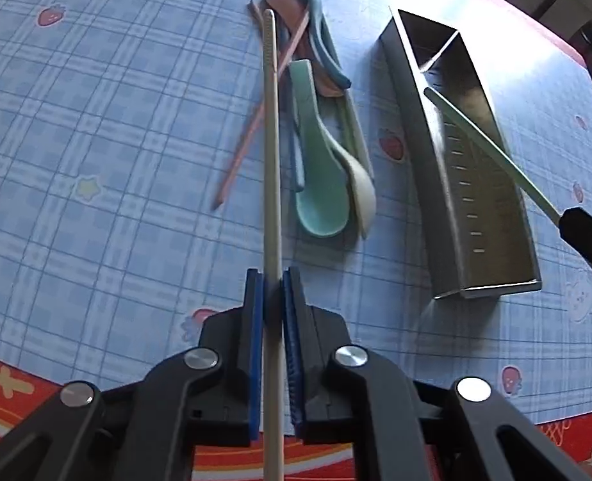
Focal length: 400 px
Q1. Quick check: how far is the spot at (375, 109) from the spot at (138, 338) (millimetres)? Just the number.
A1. 266

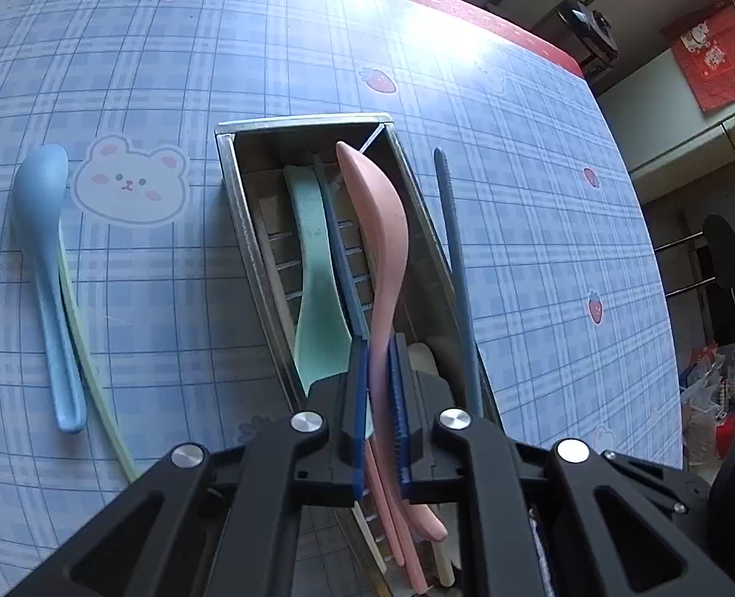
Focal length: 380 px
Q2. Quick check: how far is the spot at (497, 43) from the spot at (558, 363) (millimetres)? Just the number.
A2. 353

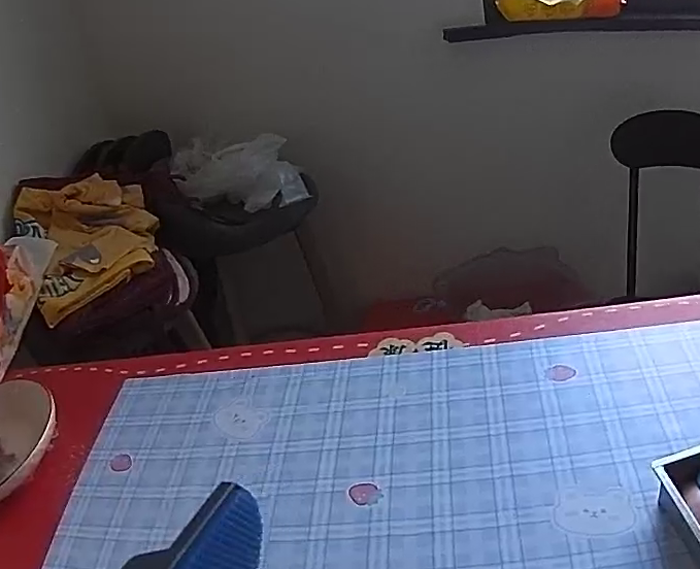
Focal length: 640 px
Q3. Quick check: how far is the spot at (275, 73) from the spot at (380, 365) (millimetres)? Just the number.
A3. 830

